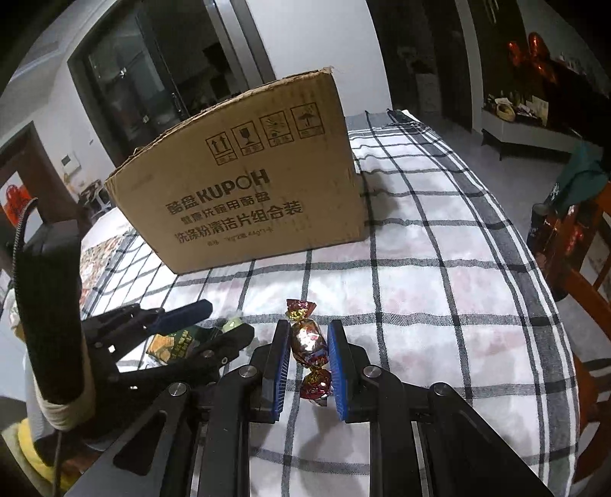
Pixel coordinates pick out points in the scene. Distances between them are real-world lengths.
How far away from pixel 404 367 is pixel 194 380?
0.128m

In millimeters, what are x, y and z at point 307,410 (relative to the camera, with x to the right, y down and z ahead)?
(-1, 96, 133)

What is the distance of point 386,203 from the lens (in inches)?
9.68

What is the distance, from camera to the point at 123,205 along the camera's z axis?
0.586 ft

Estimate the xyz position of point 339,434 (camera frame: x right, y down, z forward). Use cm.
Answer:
(1.9, 10.6, 11.7)

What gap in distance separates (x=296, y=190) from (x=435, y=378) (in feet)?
0.549

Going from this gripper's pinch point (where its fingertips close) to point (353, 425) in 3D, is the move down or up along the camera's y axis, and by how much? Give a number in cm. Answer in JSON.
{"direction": "down", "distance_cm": 6.4}

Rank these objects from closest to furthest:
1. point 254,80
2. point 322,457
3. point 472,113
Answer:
1. point 322,457
2. point 254,80
3. point 472,113

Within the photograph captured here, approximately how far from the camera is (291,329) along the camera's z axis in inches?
4.86

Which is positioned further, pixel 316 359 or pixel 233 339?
pixel 233 339

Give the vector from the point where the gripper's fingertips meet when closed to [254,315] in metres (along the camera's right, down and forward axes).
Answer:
(-0.048, 0.009, 0.068)

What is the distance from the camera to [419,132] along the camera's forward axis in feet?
1.187

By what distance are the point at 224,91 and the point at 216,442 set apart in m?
4.127

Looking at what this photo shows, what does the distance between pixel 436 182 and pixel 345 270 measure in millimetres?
170

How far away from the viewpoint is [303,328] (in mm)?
120

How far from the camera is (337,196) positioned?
0.588ft

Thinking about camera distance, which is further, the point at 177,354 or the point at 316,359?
the point at 177,354

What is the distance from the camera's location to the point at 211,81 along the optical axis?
8.638 ft

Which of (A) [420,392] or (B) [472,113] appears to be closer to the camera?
(A) [420,392]

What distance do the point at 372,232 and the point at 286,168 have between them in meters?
0.107

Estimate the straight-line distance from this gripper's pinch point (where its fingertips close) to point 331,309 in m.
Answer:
0.054

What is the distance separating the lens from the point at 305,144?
146 millimetres

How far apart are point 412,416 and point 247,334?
0.417ft

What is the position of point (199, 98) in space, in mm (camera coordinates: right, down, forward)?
(-1791, -2682, 2836)

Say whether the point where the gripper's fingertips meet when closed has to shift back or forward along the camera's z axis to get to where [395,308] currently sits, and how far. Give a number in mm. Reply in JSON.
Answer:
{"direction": "forward", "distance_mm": 36}

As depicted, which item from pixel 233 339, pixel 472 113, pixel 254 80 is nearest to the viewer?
pixel 233 339

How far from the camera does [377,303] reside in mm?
172
